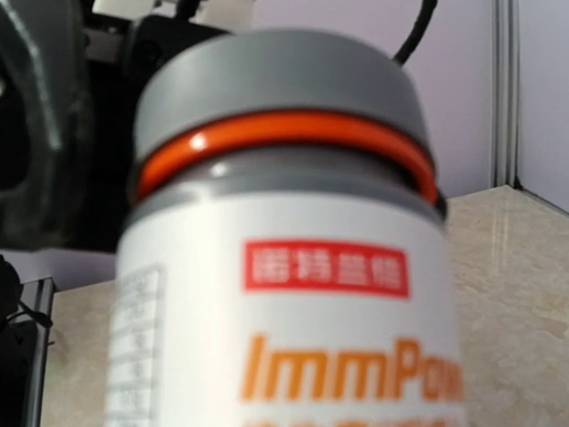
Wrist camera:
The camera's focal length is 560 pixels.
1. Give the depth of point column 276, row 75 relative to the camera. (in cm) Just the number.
7.3
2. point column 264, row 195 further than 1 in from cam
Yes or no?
Yes
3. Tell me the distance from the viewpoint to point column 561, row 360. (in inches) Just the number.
19.4
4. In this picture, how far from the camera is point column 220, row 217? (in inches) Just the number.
2.5
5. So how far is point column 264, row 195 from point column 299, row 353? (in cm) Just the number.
1.8
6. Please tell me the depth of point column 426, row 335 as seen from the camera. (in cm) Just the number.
6.5
